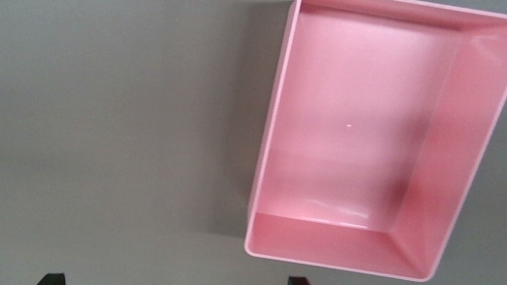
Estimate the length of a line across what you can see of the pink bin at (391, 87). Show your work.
Actual size ≈ 24.4 cm
Edges: (267, 116), (482, 152)
Apparent size = √((482 - 267)² + (152 - 116)²) = 218 px
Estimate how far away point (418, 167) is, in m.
0.522
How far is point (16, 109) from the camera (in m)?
0.534
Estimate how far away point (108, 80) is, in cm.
51.6
